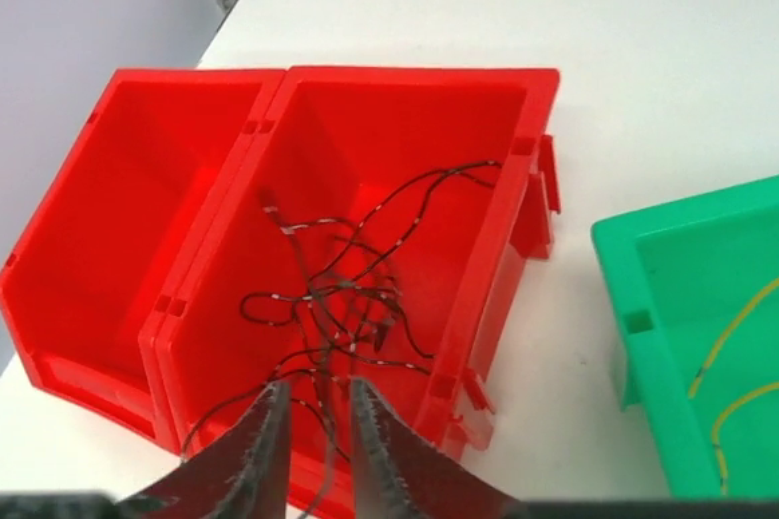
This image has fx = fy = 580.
The along-axis distance from the fingertips to the green plastic bin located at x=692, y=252 works out to 44 mm.
To reach the green plastic bin, the hand has to go right.
